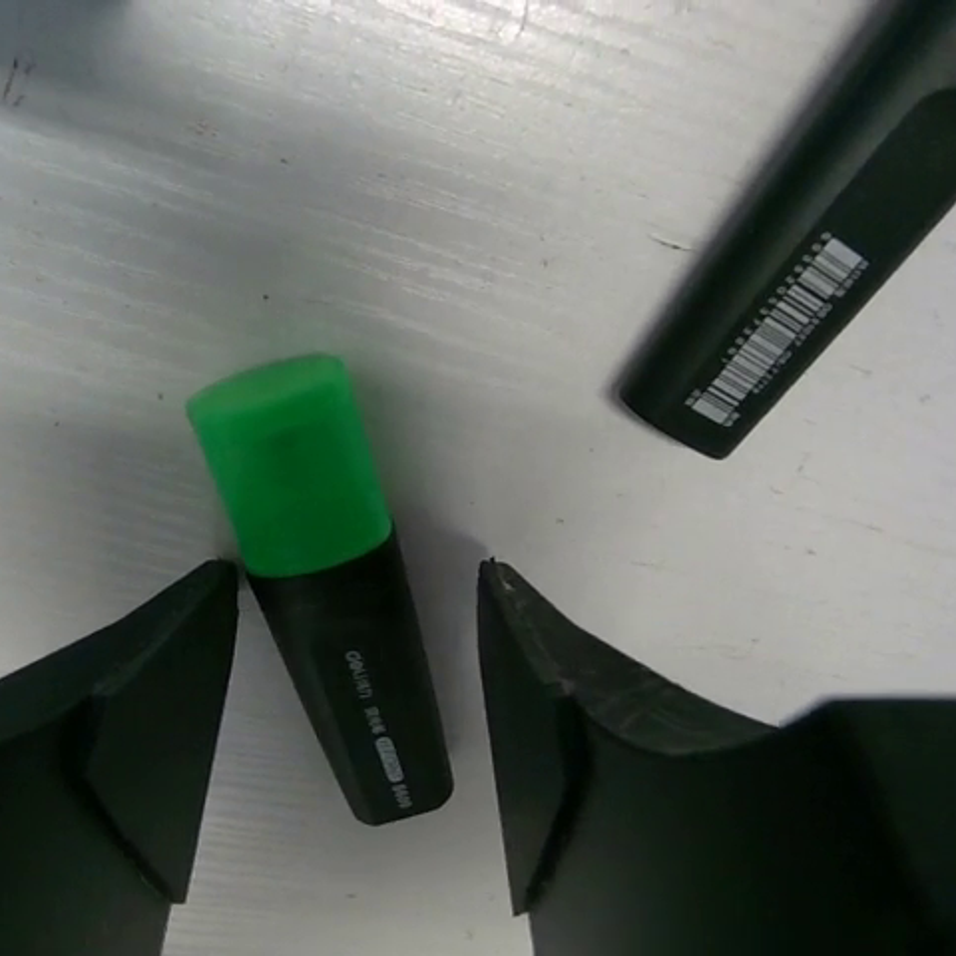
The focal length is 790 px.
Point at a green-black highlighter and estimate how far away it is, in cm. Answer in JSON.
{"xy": [279, 429], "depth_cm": 12.1}
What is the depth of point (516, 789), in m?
0.10
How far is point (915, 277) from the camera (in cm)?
13.4
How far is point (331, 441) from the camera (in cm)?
12.3
